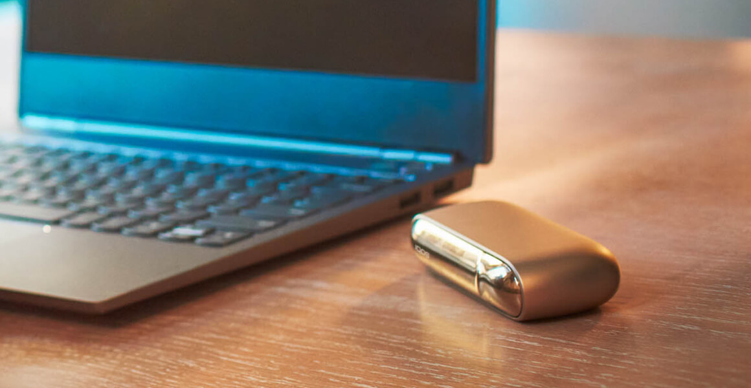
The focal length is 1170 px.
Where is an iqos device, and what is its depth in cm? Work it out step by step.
Pixel: (515, 258)
Edges: (412, 230), (617, 289)
Size in pixels = √((617 - 412)² + (289 - 230)²) = 213 px
Real size ≈ 9.0 cm
Distance from the camera = focal length × real size / size in pixels = 1170 × 9.0 / 213 = 49.4 cm
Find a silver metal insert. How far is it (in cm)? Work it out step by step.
Pixel: (468, 266)
Edges: (412, 228), (521, 303)
Size in pixels = √((521 - 412)² + (303 - 228)²) = 132 px
Real size ≈ 5.7 cm
Distance from the camera = focal length × real size / size in pixels = 1170 × 5.7 / 132 = 50.5 cm
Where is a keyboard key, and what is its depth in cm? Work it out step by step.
Pixel: (239, 223)
Edges: (197, 222), (282, 223)
Size in pixels = √((282 - 197)² + (223 - 222)²) = 85 px
Real size ≈ 4.1 cm
Distance from the camera = focal length × real size / size in pixels = 1170 × 4.1 / 85 = 56.4 cm
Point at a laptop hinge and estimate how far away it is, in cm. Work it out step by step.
Pixel: (228, 138)
Edges: (21, 120), (454, 159)
Size in pixels = √((454 - 21)² + (159 - 120)²) = 435 px
Real size ≈ 27.3 cm
Distance from the camera = focal length × real size / size in pixels = 1170 × 27.3 / 435 = 73.4 cm
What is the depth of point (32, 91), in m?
0.797
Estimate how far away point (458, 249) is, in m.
0.511
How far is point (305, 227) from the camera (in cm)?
55.8
